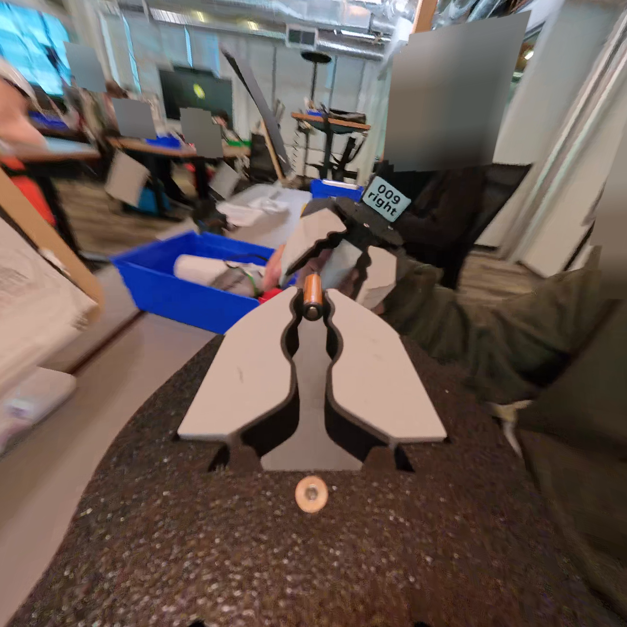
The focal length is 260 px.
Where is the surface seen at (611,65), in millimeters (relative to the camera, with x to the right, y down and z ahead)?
(2861, -2381, 2529)

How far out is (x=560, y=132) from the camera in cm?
293.6

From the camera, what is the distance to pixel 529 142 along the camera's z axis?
10.268ft

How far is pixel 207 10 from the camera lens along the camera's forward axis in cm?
474.8

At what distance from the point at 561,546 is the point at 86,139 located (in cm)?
569.2

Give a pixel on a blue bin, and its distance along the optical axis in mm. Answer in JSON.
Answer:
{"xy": [163, 288], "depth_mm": 445}

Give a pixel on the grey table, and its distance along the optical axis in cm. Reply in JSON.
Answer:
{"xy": [136, 356], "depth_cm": 41.0}

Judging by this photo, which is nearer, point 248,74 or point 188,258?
point 188,258

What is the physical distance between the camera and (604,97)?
252.9 cm

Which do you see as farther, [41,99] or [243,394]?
[41,99]

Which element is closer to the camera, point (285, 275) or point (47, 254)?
point (285, 275)

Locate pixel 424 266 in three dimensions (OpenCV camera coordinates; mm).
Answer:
(145, -62, 346)

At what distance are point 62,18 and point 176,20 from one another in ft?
5.87

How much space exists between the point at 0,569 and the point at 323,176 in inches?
124.86

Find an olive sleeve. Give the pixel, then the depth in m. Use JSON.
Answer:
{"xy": [508, 339], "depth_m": 0.372}

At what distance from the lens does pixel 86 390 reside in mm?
351

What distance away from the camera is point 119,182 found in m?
2.78

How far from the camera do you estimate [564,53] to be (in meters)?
2.72

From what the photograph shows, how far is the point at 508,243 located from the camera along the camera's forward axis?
355.5 centimetres

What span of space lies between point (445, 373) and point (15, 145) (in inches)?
90.70
